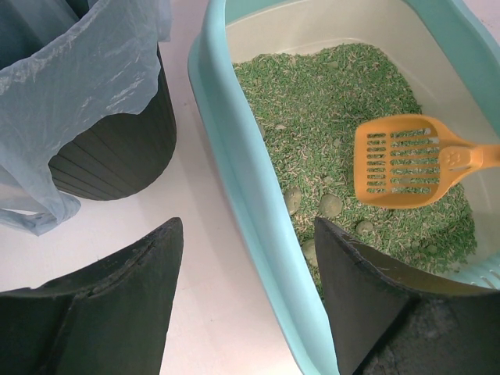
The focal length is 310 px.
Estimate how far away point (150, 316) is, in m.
0.102
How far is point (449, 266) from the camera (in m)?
0.392
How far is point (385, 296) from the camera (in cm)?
7.2
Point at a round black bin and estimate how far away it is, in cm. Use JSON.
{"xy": [117, 158], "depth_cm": 28.1}
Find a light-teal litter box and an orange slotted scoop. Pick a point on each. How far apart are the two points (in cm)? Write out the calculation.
Light-teal litter box: at (441, 48), depth ~ 36.0 cm
Orange slotted scoop: at (410, 159), depth ~ 33.8 cm
Offset in the image plane ~ 14.4 cm
Depth offset = 36.0 - 33.8 = 2.2 cm
Straight-line distance = sqrt(offset in the image plane**2 + depth offset**2) = sqrt(14.4**2 + 2.2**2) = 14.6 cm
